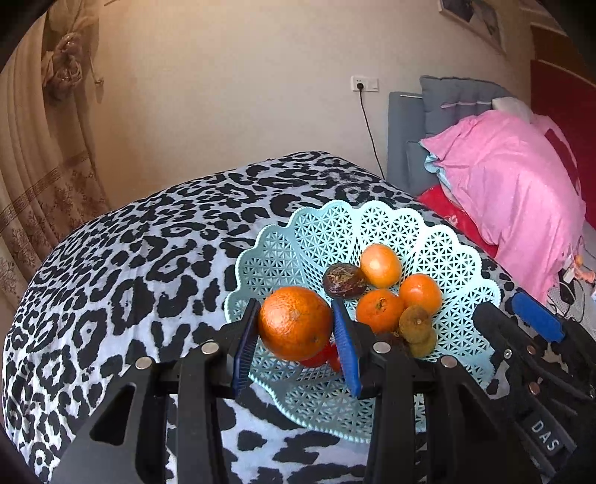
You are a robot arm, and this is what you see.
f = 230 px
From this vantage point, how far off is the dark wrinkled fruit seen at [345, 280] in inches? ~7.6 inches
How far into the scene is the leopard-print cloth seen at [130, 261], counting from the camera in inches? ~10.2 inches
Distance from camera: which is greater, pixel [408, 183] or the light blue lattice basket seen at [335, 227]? Pixel [408, 183]
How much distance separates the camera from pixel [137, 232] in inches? ~12.3 inches
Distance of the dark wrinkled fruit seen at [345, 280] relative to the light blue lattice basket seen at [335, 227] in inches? ~2.6 inches
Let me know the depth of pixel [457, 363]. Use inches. ~2.4 inches
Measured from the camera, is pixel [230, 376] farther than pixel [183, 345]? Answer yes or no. No
